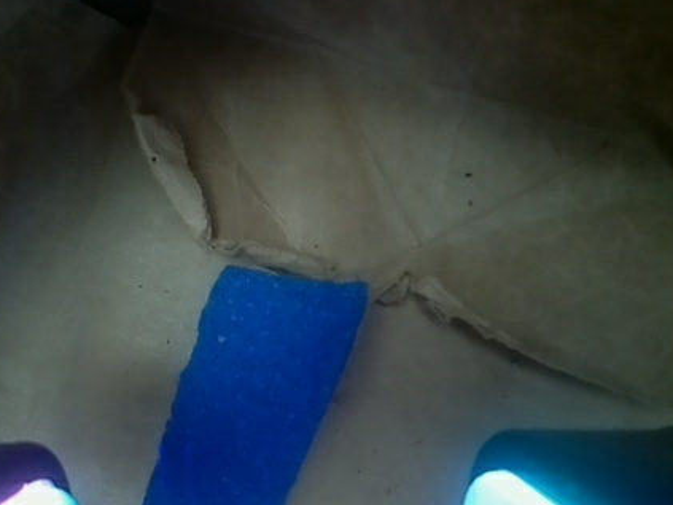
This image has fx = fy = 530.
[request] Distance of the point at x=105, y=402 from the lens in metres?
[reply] 0.113 m
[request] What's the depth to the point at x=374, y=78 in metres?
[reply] 0.125 m
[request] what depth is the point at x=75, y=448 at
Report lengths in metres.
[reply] 0.111 m
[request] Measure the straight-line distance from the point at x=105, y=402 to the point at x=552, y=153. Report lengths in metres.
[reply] 0.119 m
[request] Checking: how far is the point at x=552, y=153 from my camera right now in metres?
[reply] 0.129 m
